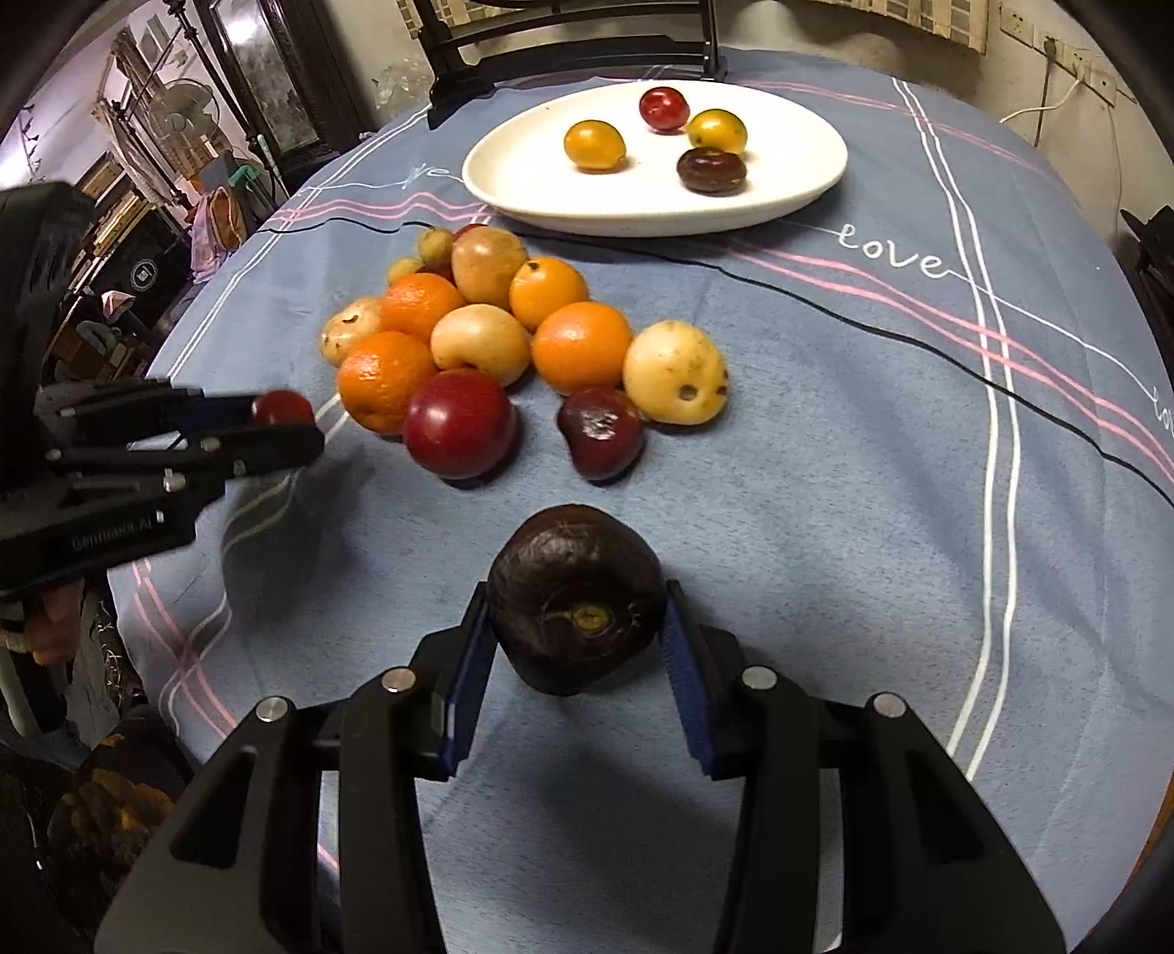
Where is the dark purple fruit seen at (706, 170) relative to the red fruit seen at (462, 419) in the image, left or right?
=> Right
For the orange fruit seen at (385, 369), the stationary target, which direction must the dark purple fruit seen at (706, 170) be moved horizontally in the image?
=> Left
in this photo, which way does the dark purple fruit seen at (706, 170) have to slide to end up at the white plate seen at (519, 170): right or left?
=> Left
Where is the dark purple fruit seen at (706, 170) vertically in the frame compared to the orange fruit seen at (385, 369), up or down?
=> Up
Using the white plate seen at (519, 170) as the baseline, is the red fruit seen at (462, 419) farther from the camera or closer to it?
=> Closer
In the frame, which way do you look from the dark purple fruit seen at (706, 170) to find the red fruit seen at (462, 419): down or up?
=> Down
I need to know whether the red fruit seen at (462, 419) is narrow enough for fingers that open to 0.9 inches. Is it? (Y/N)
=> N
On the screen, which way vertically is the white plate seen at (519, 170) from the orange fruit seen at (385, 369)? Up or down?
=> Up
